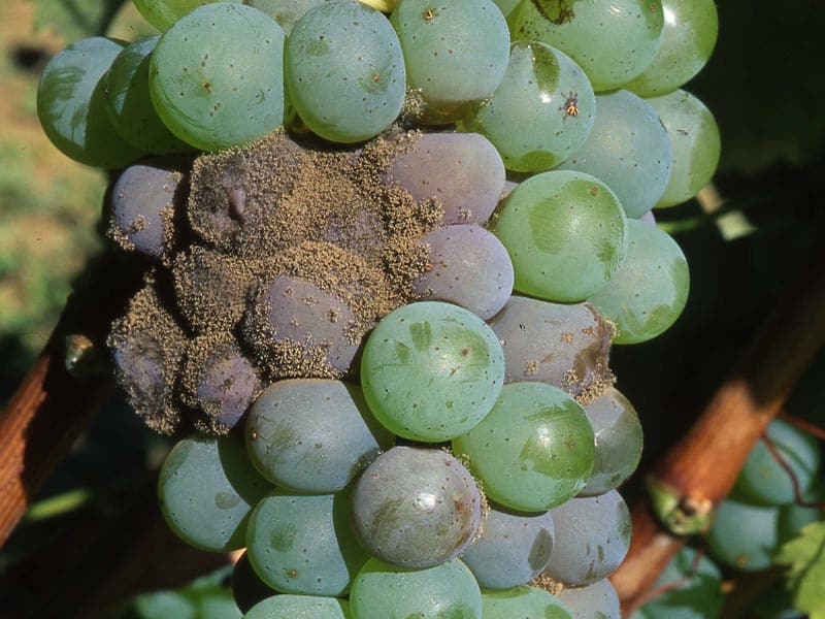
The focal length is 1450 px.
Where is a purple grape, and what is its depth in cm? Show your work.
Location: (149, 359)
Endpoints: (140, 290), (159, 431)
Size in pixels = sqrt((159 - 140)^2 + (431 - 290)^2) = 142 px
Real size ≈ 1.7 cm
Distance = focal length * real size / size in pixels = 1450 * 1.7 / 142 = 17.4 cm
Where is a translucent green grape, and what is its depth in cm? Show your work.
Location: (531, 448)
Endpoints: (472, 471), (589, 424)
Size in pixels = sqrt((589 - 472)^2 + (471 - 424)^2) = 126 px
Real size ≈ 1.4 cm
Distance = focal length * real size / size in pixels = 1450 * 1.4 / 126 = 16.1 cm
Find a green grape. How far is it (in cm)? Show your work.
Location: (431, 370)
Endpoints: (364, 396), (500, 345)
Size in pixels = sqrt((500 - 364)^2 + (396 - 345)^2) = 145 px
Real size ≈ 1.5 cm
Distance = focal length * real size / size in pixels = 1450 * 1.5 / 145 = 15.0 cm
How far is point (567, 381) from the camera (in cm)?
16.7
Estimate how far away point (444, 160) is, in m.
0.16
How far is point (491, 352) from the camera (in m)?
0.16
